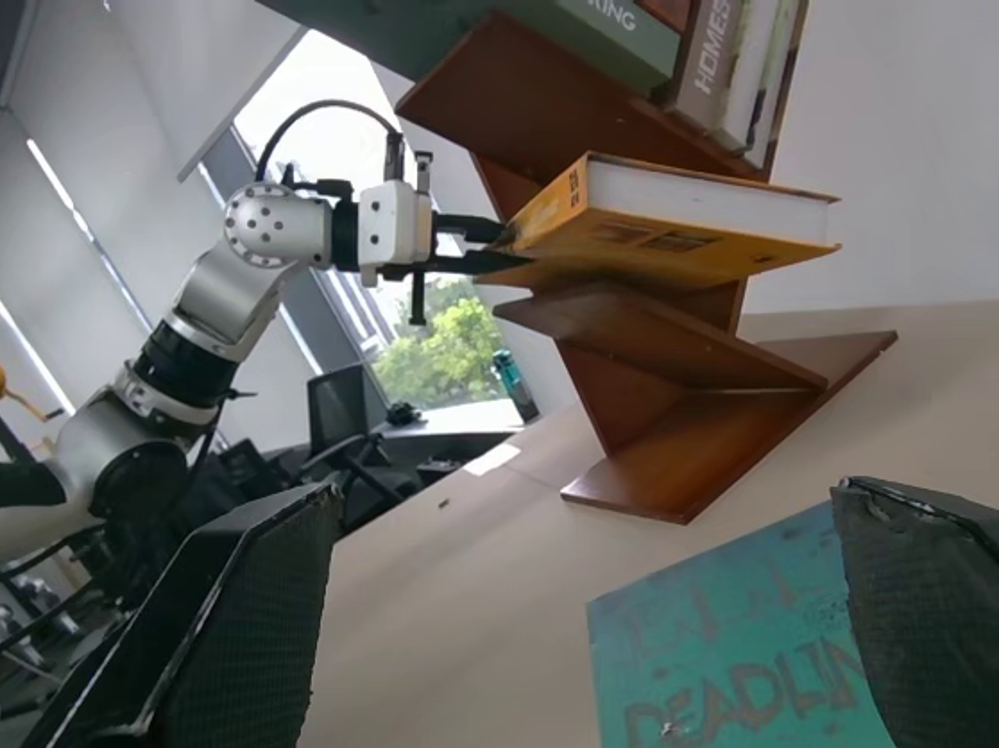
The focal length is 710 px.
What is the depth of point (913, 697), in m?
0.08
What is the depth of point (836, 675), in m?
0.29
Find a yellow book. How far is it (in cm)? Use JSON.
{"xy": [625, 219], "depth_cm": 37.6}
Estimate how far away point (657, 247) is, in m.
0.42
